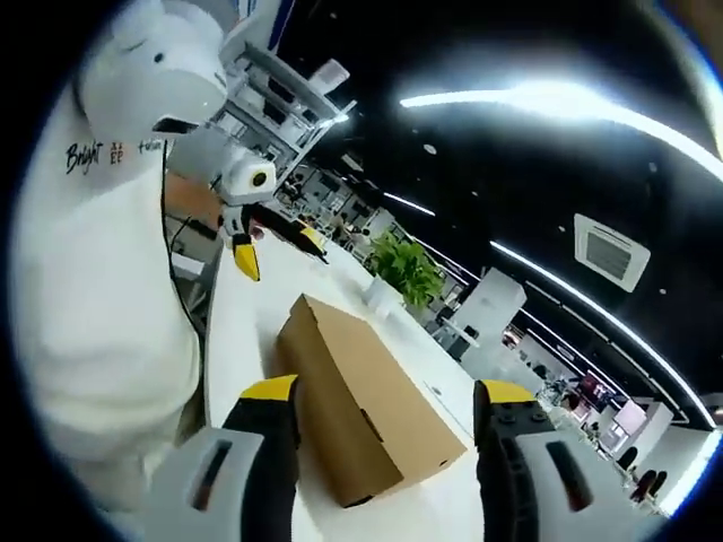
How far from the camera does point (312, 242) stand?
324 millimetres

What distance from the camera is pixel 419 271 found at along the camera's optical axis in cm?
91.7

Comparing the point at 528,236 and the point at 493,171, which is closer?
the point at 493,171

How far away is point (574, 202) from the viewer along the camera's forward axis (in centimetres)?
178.0

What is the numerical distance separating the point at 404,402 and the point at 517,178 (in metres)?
2.86

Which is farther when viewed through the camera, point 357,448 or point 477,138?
point 477,138

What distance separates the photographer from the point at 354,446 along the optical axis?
0.593ft

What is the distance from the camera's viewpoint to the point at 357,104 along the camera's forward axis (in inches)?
120.69

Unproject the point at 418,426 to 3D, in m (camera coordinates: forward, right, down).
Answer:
(0.227, 0.044, 0.171)

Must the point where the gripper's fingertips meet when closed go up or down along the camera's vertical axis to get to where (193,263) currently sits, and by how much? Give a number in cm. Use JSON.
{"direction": "up", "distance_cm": 8.2}

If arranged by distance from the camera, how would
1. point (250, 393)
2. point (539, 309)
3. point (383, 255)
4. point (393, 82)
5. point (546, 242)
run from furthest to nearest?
point (539, 309)
point (546, 242)
point (393, 82)
point (383, 255)
point (250, 393)

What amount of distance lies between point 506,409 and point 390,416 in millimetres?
176

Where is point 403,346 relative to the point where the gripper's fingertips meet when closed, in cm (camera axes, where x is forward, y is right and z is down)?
(69.2, 7.4, 19.7)

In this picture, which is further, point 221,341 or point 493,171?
point 493,171

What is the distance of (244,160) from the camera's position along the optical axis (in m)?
0.27

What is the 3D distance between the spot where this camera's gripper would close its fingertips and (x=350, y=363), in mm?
155

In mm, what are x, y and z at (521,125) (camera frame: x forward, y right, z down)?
(1581, 1305, -1382)

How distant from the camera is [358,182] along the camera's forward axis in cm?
559.7

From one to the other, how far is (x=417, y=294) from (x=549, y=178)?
7.025ft

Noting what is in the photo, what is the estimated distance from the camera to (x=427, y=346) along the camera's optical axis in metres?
1.06

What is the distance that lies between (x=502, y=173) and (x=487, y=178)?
330 millimetres

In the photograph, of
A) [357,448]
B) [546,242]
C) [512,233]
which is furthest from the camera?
[512,233]

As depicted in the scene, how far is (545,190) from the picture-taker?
2.04m

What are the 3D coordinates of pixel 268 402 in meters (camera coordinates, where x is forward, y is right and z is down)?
(0.077, -0.045, 0.051)

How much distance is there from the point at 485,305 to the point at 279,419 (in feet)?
18.15

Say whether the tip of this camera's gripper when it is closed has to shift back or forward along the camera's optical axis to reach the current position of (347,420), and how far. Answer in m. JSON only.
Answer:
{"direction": "forward", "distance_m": 0.073}

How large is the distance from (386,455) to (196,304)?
0.54 m
